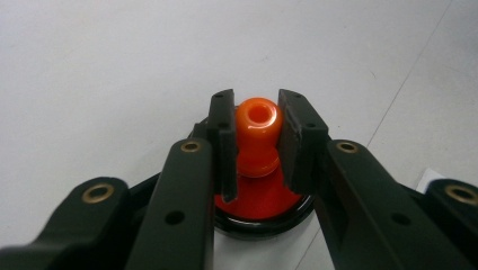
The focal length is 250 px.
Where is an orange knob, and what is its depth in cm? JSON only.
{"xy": [257, 113], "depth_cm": 9.8}
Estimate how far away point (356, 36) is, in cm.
19.3
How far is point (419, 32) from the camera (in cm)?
20.1
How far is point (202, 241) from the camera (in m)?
0.046
